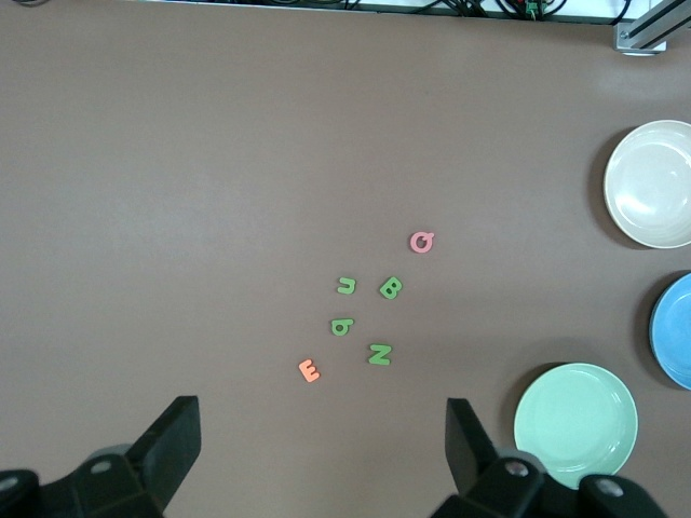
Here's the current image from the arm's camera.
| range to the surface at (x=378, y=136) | 0.640 m. |
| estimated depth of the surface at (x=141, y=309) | 0.626 m. |
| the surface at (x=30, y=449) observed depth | 0.622 m. |
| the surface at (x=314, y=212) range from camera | 0.637 m. |
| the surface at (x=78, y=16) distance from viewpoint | 0.610 m. |
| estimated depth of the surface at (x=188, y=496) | 0.638 m. |
